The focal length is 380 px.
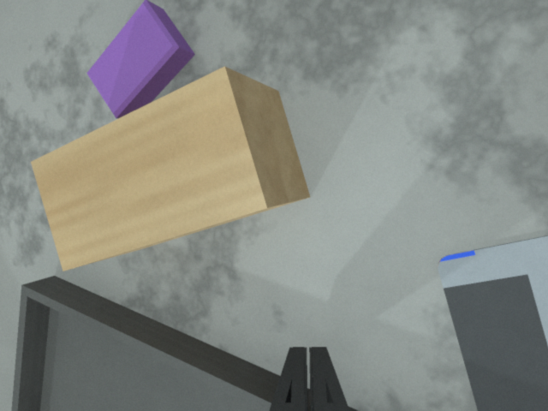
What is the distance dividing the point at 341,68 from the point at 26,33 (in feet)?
0.381

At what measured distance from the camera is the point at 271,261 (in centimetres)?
10.9

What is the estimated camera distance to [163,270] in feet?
0.410

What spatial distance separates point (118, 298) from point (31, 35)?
0.097 m

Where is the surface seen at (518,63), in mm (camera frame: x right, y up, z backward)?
(53, 31, -79)

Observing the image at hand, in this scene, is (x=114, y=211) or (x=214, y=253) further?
(x=214, y=253)

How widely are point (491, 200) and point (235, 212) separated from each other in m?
0.058

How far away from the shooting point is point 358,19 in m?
0.092

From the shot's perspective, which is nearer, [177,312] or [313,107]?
[313,107]

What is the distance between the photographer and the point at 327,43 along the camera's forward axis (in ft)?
0.315

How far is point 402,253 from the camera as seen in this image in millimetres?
93

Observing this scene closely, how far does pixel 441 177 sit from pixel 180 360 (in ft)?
0.285

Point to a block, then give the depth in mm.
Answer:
[171, 169], 86 mm

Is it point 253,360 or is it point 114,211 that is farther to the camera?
point 253,360

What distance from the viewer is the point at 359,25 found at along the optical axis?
0.092 meters

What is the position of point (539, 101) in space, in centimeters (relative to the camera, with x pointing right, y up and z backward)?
(5.7, 2.2, -7.8)

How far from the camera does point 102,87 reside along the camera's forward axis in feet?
0.378

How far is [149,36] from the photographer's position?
107 mm
